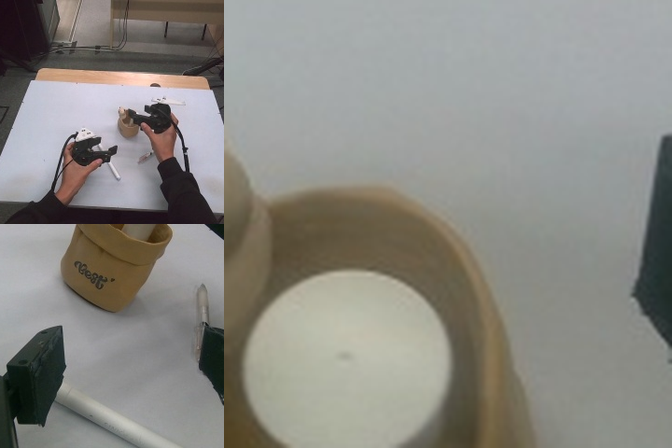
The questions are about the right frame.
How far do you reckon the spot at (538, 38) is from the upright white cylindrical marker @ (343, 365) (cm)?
The distance is about 19.9 centimeters.
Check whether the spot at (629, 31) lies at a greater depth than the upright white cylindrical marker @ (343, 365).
yep
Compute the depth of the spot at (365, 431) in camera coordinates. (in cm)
Its depth is about 9.8 centimeters.
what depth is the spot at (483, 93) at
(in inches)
Estimated at 10.5 inches.
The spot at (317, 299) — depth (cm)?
About 10.8 centimeters from the camera.
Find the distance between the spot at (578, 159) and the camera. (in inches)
Roughly 9.6 inches from the viewpoint.
